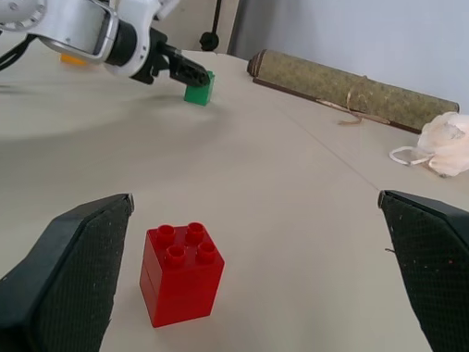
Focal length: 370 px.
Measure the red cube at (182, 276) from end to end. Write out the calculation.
Real span ~ 4.9 cm
Edge pixels: (171, 226), (192, 319)
Span in the image = sqrt((192 - 171)**2 + (319 - 226)**2) = 95 px
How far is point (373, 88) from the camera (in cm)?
67.7
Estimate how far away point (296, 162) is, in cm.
39.9
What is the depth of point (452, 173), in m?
0.468
